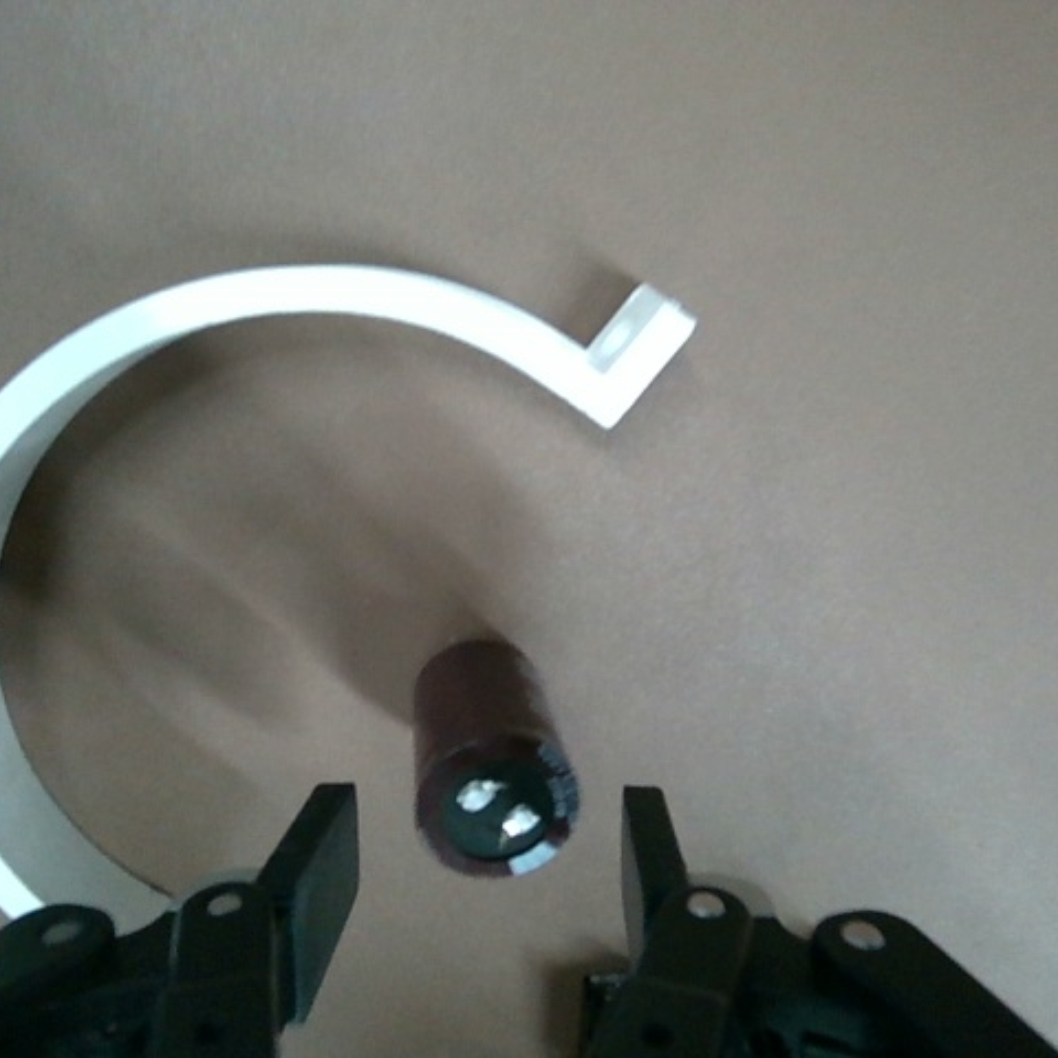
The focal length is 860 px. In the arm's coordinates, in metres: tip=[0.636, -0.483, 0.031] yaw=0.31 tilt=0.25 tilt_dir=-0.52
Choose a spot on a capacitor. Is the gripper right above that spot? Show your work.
Capacitor: at (497, 783)
Where the gripper would land: (469, 767)
Error right in the picture ≈ 0.001 m
Error up in the picture ≈ 0.024 m
Picture right, in the arm's axes = (cos(yaw), sin(yaw)) = (cos(0.31), sin(0.31)) = (0.952, 0.305)
Picture up, in the arm's axes = (-sin(yaw), cos(yaw)) = (-0.305, 0.952)
Move = error right × picture right + error up × picture up = 0.001 × (0.952, 0.305) + 0.024 × (-0.305, 0.952) = (-0.006, 0.023) m
Target = tip + move = (0.636, -0.483) + (-0.006, 0.023) = (0.630, -0.460) m
Distance to move = √((-0.006)² + 0.023²) = 0.024 m
Lined up (within 0.02 m)? 0.024 ≥ 0.02, so no
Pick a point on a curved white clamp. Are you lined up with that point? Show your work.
Curved white clamp: at (16, 843)
Where the gripper would land: (469, 767)
Error right in the picture ≈ -0.092 m
Error up in the picture ≈ 0.002 m
Picture right, in the arm's axes = (cos(yaw), sin(yaw)) = (cos(0.31), sin(0.31)) = (0.952, 0.305)
Picture up, in the arm's axes = (-sin(yaw), cos(yaw)) = (-0.305, 0.952)
Move = error right × picture right + error up × picture up = -0.092 × (0.952, 0.305) + 0.002 × (-0.305, 0.952) = (-0.088, -0.026) m
Target = tip + move = (0.636, -0.483) + (-0.088, -0.026) = (0.548, -0.509) m
Distance to move = √((-0.088)² + (-0.026)²) = 0.092 m
Lined up (within 0.02 m)? 0.092 ≥ 0.02, so no
